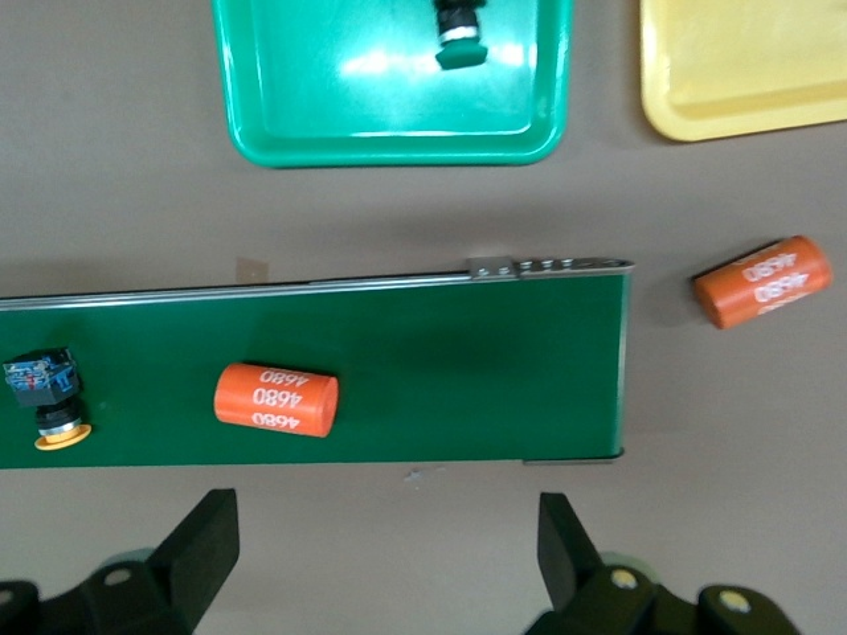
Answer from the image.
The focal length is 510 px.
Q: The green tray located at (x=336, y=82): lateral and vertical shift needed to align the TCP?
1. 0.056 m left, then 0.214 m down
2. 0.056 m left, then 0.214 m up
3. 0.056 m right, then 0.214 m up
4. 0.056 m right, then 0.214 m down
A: 2.
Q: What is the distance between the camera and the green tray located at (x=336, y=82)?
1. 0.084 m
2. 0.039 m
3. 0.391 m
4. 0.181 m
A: 3.
